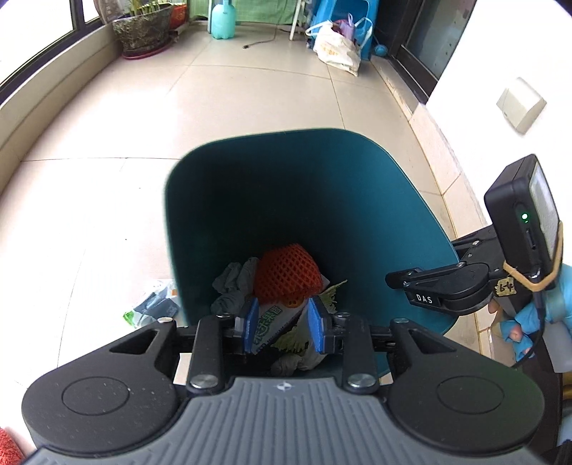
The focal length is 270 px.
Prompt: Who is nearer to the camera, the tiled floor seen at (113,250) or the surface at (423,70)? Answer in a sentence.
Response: When the tiled floor seen at (113,250) and the surface at (423,70) are compared by distance to the camera, the closer is the tiled floor seen at (113,250).

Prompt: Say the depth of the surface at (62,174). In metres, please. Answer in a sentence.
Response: Relative to the camera, the surface at (62,174) sits at a depth of 0.500 m.

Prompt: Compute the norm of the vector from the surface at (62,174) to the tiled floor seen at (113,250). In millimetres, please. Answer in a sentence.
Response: Measured in 3D, the distance from the surface at (62,174) to the tiled floor seen at (113,250) is 327 mm.

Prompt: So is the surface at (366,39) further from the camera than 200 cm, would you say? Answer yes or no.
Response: no

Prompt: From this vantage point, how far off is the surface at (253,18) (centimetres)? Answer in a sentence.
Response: In camera coordinates, the surface at (253,18) has a depth of 112.6 cm.

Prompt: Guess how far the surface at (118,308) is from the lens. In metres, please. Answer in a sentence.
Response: In camera coordinates, the surface at (118,308) has a depth of 0.381 m.

